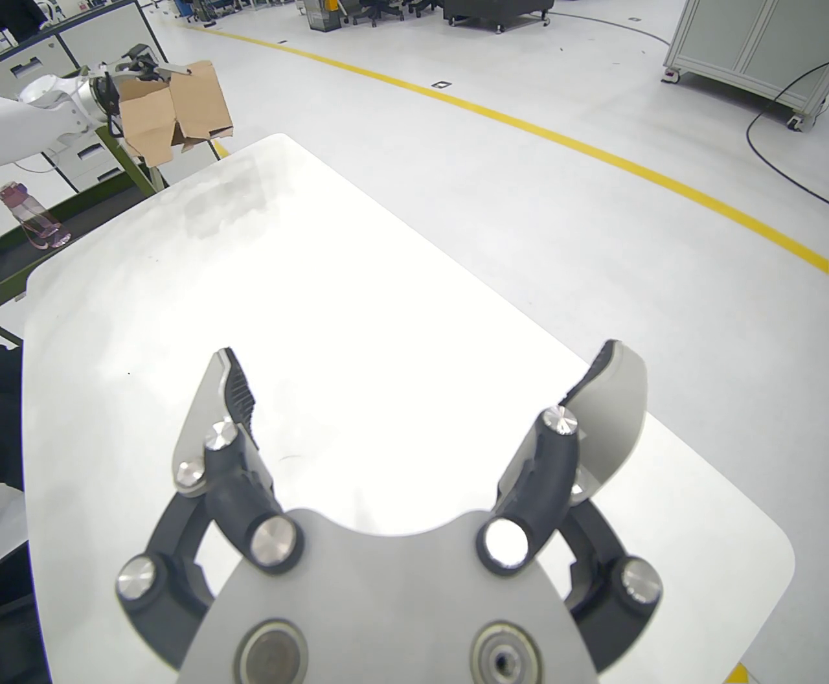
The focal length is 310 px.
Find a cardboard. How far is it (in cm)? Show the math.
Location: (185, 110)
Endpoints: (123, 129), (223, 96)
Apparent size = √((223 − 123)² + (129 − 96)²) = 105 px
Real size ≈ 15.8 cm
Depth = focal length × real size / apparent size = 310 × 15.8 / 105 = 46.6 cm
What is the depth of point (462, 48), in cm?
220.2
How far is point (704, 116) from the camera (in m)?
1.680
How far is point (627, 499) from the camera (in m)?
0.246
